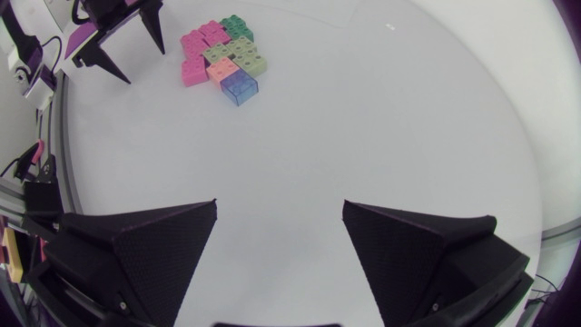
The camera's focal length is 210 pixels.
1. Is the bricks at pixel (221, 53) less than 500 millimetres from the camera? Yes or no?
yes
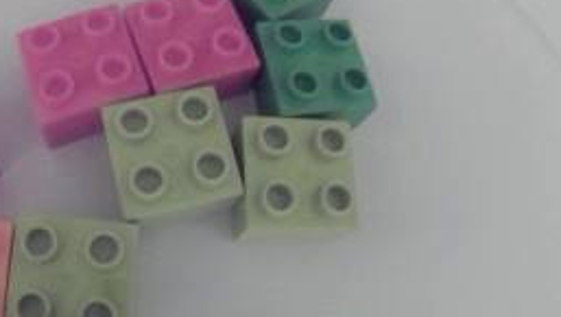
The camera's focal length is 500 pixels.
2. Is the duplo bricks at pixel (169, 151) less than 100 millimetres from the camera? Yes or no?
no
